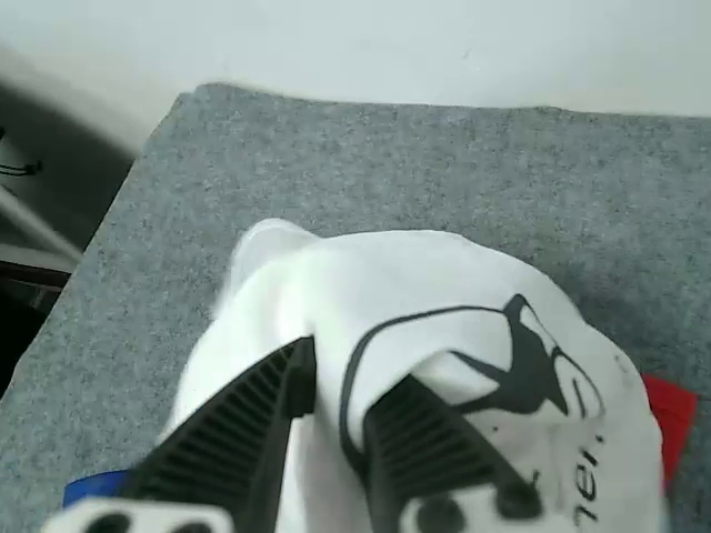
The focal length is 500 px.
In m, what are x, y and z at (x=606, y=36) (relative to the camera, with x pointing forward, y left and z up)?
(0.363, -0.181, 0.166)

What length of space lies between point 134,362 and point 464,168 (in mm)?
312

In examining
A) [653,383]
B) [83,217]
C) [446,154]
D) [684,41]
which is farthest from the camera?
[83,217]

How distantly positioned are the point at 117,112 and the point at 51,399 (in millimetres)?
380

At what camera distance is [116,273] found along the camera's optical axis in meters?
0.45

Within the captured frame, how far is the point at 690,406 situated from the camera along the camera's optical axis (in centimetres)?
29.6

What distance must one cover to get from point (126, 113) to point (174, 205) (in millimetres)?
233

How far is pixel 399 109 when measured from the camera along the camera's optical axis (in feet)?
1.54

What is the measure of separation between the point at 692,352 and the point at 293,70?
40.0 centimetres

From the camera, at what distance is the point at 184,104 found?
0.55 meters

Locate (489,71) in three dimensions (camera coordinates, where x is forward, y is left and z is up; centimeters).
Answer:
(41.8, -11.2, 16.2)

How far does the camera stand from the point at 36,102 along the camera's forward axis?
2.191 feet

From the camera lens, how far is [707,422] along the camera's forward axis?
291mm

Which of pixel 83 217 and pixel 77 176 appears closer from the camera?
pixel 77 176

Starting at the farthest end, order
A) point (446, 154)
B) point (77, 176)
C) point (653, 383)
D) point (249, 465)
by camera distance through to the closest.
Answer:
point (77, 176), point (446, 154), point (653, 383), point (249, 465)

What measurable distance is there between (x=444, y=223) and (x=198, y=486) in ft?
1.10

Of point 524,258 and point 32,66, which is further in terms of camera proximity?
point 32,66

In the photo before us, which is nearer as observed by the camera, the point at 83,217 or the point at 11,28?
the point at 11,28

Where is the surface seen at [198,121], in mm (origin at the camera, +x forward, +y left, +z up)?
(527, 164, 152)

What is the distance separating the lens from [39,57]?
0.58 metres

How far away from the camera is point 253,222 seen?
0.44m

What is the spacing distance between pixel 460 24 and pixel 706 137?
0.20 meters

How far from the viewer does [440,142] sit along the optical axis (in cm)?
43.8
